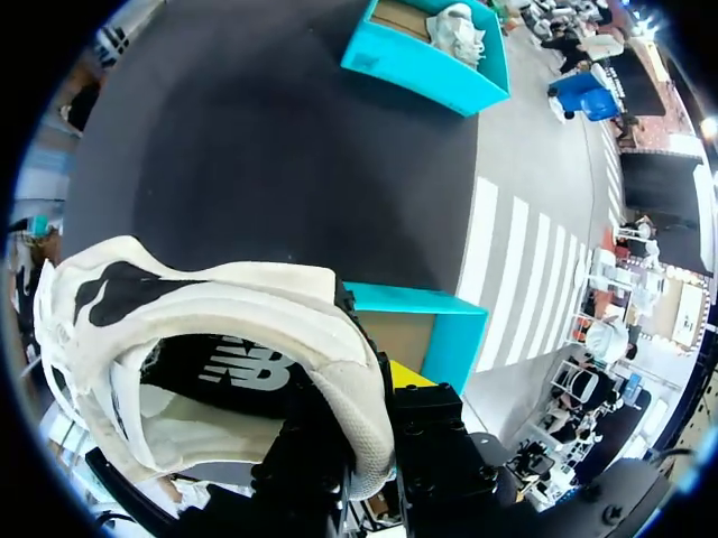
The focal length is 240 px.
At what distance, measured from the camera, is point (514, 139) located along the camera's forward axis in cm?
147.6

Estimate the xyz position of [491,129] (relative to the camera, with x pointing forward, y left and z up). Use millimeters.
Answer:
(1391, -895, 1119)

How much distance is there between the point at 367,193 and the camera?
39.0 cm

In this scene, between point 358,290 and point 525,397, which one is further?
point 525,397

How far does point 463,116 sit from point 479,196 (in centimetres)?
117.2

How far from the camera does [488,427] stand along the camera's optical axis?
7.033 ft

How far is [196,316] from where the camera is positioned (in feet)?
0.196

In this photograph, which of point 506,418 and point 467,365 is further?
point 506,418

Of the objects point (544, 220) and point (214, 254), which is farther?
point (544, 220)

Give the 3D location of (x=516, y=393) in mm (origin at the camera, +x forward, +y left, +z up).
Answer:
(2207, -1702, -1422)

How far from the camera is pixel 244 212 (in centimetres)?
32.6

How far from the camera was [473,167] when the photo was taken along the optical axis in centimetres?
45.6

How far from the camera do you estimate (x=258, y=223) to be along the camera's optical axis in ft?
1.111

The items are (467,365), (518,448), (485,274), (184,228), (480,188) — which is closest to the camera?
(184,228)

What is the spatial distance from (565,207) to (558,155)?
1.946 feet

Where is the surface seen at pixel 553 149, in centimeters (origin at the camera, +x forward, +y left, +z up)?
(167.8, -187.4, 132.4)

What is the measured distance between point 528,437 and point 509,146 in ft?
15.745

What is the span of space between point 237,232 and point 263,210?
0.056m

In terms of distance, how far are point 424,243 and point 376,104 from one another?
28.8cm

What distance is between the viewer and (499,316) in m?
1.734

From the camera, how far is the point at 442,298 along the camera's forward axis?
39.6cm

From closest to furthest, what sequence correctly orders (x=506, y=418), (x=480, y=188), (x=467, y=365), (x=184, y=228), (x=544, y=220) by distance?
1. (x=184, y=228)
2. (x=467, y=365)
3. (x=480, y=188)
4. (x=544, y=220)
5. (x=506, y=418)

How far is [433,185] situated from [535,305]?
2.137 metres
